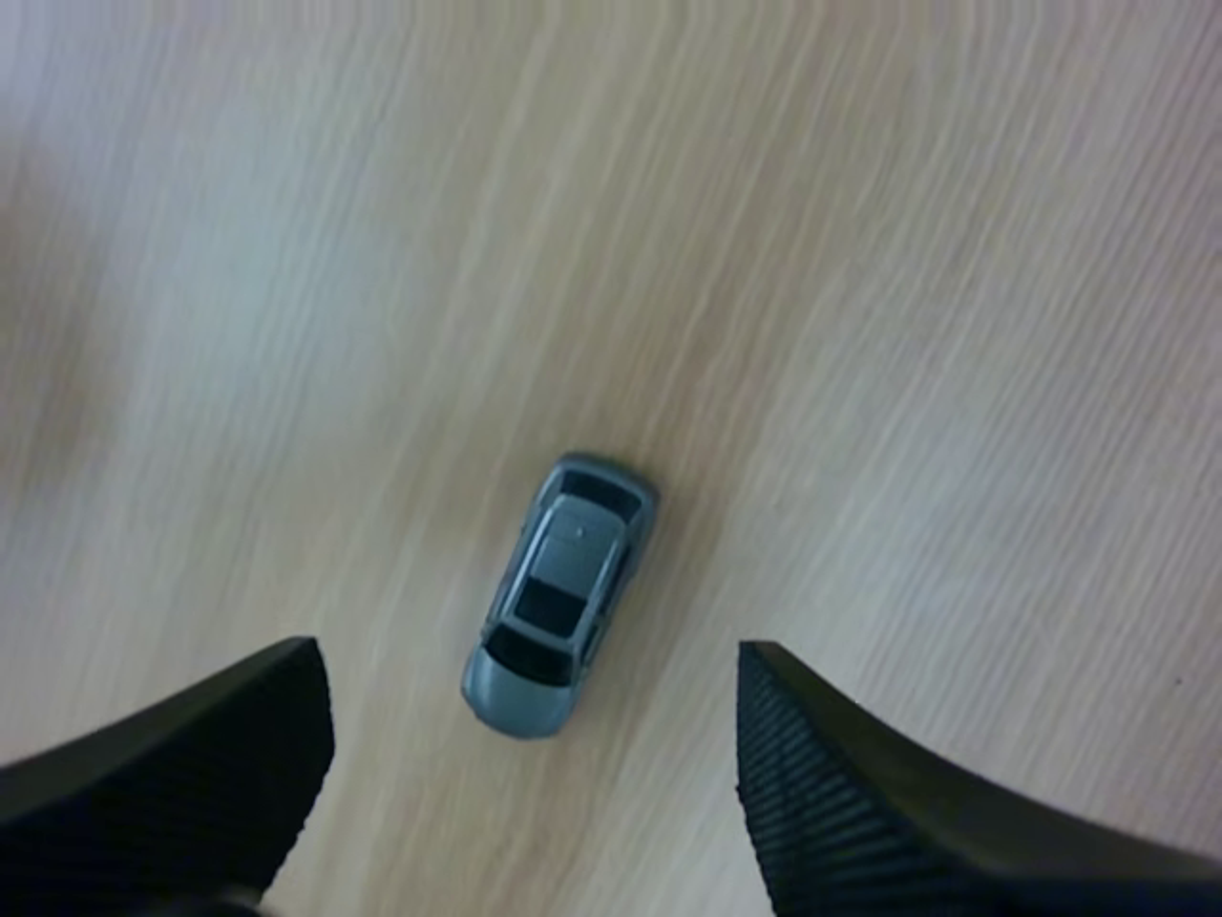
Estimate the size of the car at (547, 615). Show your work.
Actual size ~ 6.6 cm
Edges: (497, 728), (616, 465)
Size in pixels = sqrt((616 - 497)**2 + (728 - 465)**2) = 289 px
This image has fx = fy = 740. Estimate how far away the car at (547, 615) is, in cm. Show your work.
Distance = focal length * actual size / size in pixels = 740 * 6.6 / 289 = 16.9 cm
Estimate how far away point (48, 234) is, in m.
0.17
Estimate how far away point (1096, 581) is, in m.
0.17
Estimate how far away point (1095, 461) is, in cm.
16.4
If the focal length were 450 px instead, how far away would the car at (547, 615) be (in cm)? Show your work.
Distance = focal length * actual size / size in pixels = 450 * 6.6 / 289 = 10.3 cm
